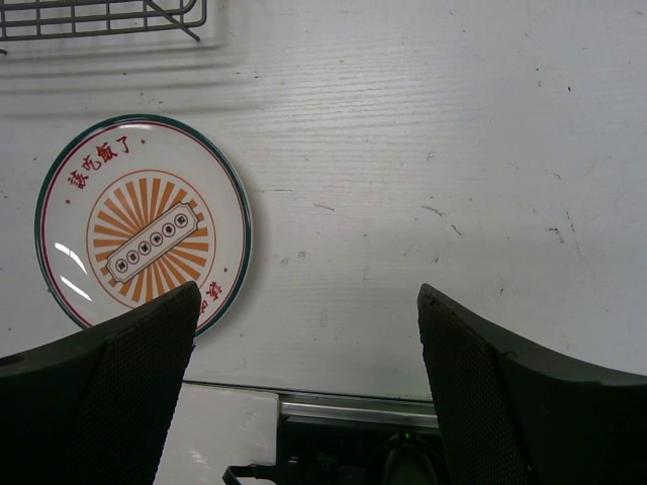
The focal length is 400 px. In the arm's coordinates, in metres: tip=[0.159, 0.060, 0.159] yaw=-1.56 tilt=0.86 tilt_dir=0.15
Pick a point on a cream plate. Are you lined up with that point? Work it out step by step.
Cream plate: pixel (143, 211)
Spot straight below the gripper: (347, 263)
Error right in the image ≈ -0.163 m
Error up in the image ≈ 0.039 m
Image right, in the arm's axes = (cos(yaw), sin(yaw)) = (cos(-1.56), sin(-1.56)) = (0.011, -1.000)
Image up, in the arm's axes = (-sin(yaw), cos(yaw)) = (1.000, 0.011)
Move = error right × image right + error up × image up = -0.163 × (0.011, -1.000) + 0.039 × (1.000, 0.011) = (0.037, 0.163) m
Target = tip + move = (0.159, 0.060) + (0.037, 0.163) = (0.196, 0.223) m
Length of the move = √(0.037² + 0.163²) = 0.167 m
Lined up (within 0.02 m)? 0.167 ≥ 0.02, so no
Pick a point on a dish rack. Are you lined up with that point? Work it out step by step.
Dish rack: pixel (25, 19)
Spot straight below the gripper: (347, 263)
Error right in the image ≈ -0.269 m
Error up in the image ≈ 0.198 m
Image right, in the arm's axes = (cos(yaw), sin(yaw)) = (cos(-1.56), sin(-1.56)) = (0.011, -1.000)
Image up, in the arm's axes = (-sin(yaw), cos(yaw)) = (1.000, 0.011)
Move = error right × image right + error up × image up = -0.269 × (0.011, -1.000) + 0.198 × (1.000, 0.011) = (0.195, 0.271) m
Target = tip + move = (0.159, 0.060) + (0.195, 0.271) = (0.354, 0.331) m
Length of the move = √(0.195² + 0.271²) = 0.334 m
Lined up (within 0.02 m)? 0.334 ≥ 0.02, so no
